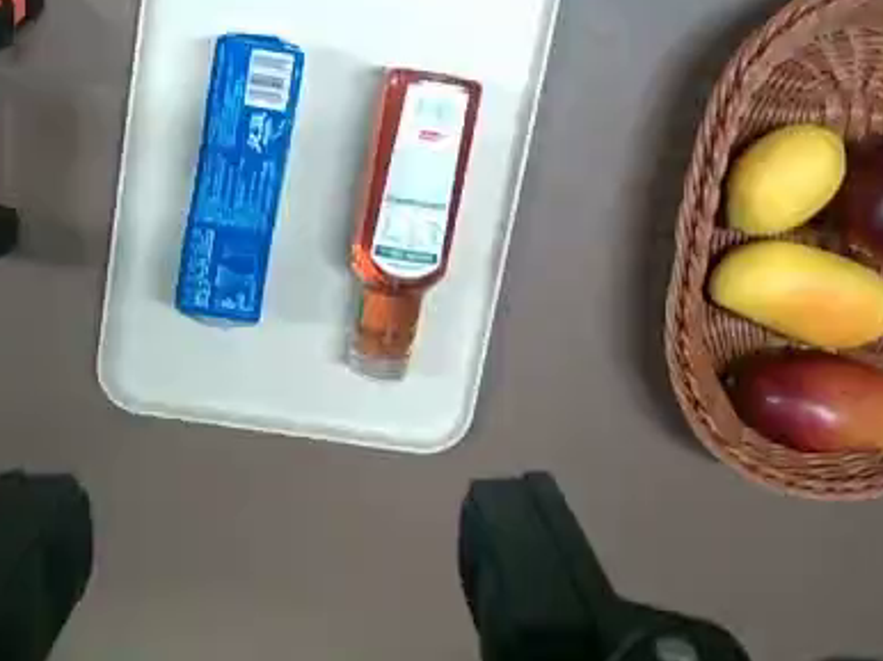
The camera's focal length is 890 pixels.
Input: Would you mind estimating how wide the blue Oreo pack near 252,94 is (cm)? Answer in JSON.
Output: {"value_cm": 5.2}
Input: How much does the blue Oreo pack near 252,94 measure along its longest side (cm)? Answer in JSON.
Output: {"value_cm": 17.5}
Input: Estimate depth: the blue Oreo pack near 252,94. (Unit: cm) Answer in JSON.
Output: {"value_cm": 52.8}
